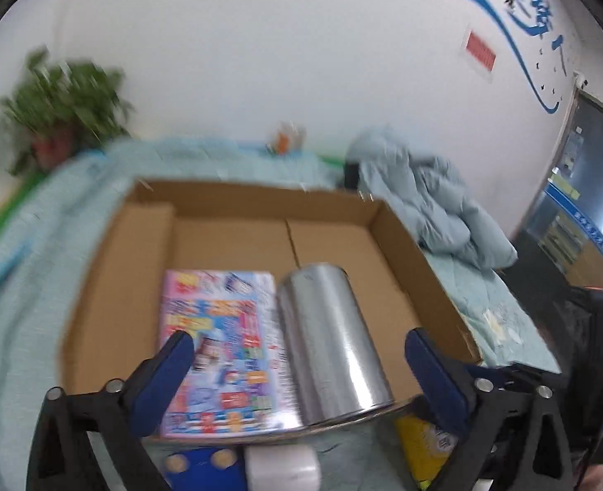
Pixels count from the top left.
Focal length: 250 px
Determine the distance from the white roll at (281, 474) to the cardboard box at (418, 258). Use cm.
34 cm.
camera-to-cardboard box at (418, 258) minus camera-to-white roll at (281, 474), in cm?
23 cm.
How far away does the metal can at (331, 341) sit from the point where this was shot, in cm?
21 cm.
How much distance lies between the colourful game box at (219, 350) and the surface at (500, 137), point to point, in cm?
167 cm.
Need depth of the colourful game box at (219, 350) from the camera. Use cm.
22 cm.
The surface at (326, 132) and the surface at (374, 292): which is further from the camera?
The surface at (326, 132).
What's the depth to the surface at (409, 425), in cm?
20 cm.
Tell which is farther away: the surface at (378, 301) or the surface at (85, 286).
The surface at (378, 301).
